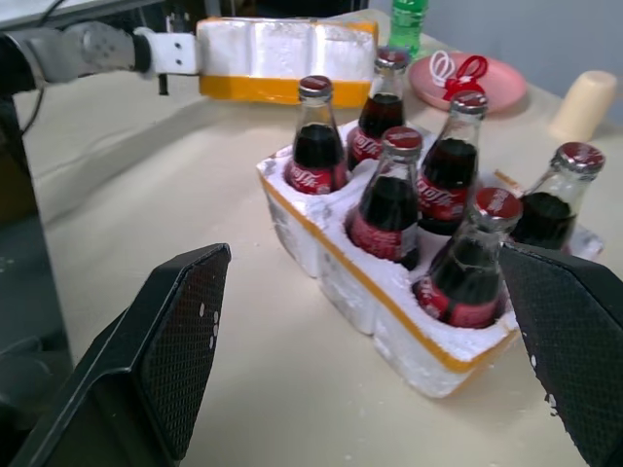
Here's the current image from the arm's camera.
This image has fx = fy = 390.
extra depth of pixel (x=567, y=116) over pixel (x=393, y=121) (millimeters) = 179
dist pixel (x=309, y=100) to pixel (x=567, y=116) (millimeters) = 448
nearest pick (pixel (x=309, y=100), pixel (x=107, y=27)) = pixel (x=309, y=100)
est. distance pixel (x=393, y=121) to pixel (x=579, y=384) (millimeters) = 326
